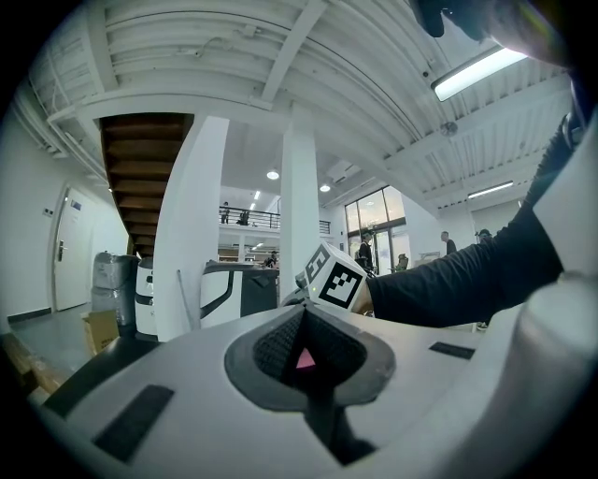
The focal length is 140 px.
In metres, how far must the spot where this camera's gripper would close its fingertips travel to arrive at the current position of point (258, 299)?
1.20

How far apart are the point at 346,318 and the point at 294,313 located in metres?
0.04

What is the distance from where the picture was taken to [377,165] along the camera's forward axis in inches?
69.31

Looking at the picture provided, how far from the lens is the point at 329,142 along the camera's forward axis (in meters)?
1.43

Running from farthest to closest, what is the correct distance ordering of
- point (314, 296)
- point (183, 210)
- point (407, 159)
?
1. point (407, 159)
2. point (183, 210)
3. point (314, 296)

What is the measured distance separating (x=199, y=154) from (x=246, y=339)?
160.2 centimetres

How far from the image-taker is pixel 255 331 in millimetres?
71

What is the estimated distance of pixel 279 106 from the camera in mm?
1079

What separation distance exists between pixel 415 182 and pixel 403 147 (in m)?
1.31

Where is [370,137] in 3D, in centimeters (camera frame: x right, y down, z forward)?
(89.5, -131.1, 154.7)

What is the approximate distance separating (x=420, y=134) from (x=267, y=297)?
268.4cm

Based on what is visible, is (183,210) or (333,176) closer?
(183,210)

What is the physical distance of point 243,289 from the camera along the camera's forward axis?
1.09 meters

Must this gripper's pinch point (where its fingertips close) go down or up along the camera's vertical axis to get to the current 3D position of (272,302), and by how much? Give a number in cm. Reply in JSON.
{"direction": "down", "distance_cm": 54.2}

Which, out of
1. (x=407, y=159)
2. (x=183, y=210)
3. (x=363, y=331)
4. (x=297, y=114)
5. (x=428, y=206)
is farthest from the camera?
(x=428, y=206)

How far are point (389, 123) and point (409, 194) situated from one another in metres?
1.77

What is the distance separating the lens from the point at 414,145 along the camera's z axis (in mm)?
1479

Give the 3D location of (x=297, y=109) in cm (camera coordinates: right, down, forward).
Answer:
(-5.3, -126.1, 113.8)

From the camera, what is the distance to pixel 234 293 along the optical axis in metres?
1.06

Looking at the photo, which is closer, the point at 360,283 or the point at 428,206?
the point at 360,283

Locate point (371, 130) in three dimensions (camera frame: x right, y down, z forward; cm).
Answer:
(86.5, -133.3, 144.1)

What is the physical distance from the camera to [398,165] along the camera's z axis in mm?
1818

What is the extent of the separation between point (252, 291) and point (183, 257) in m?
0.68

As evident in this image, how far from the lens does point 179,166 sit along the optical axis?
2.597 feet

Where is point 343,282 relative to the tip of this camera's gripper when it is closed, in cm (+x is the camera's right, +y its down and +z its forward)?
(4.5, 0.7, 6.7)

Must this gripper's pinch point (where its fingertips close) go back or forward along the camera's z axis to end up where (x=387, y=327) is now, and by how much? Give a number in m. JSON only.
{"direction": "back", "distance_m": 0.044}

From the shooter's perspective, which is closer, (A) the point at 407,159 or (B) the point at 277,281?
(B) the point at 277,281
